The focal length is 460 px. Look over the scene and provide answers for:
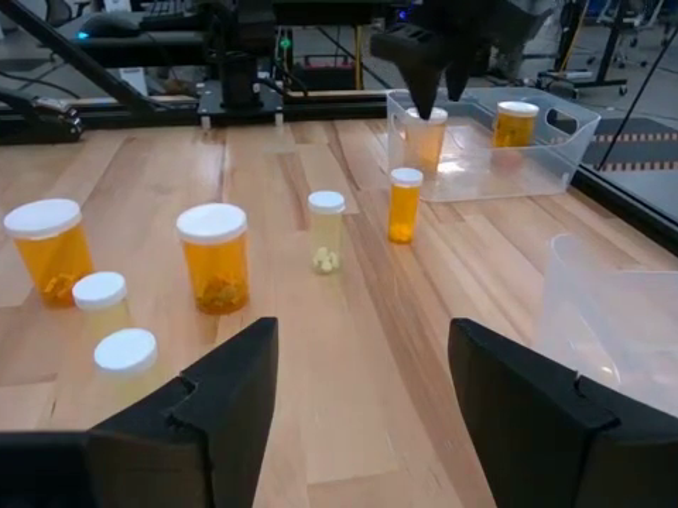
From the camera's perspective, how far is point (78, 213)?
309mm

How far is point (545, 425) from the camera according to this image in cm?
6.9

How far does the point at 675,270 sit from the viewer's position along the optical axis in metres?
0.385

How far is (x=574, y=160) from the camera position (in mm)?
487

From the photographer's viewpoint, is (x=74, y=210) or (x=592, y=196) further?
(x=592, y=196)

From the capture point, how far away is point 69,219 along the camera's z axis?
0.301 metres

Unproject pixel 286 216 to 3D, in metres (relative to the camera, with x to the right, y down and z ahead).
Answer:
(-0.052, -0.037, 0.452)

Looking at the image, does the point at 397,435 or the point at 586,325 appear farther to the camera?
the point at 586,325

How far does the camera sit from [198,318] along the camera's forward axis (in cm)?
32.1

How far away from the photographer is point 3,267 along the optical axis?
0.368m

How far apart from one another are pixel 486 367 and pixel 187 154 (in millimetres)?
567

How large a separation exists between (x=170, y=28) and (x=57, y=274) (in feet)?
2.835

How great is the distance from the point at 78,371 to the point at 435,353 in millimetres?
225

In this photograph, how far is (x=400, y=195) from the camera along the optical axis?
0.389m

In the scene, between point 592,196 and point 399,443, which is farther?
point 592,196

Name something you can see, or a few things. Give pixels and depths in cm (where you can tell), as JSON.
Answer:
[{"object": "medicine bottles", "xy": [213, 258], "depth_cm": 29.8}, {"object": "bins", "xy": [541, 143]}]

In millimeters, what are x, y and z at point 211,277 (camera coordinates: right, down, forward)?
(-86, 16, 307)

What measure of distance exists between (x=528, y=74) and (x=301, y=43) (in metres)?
2.218
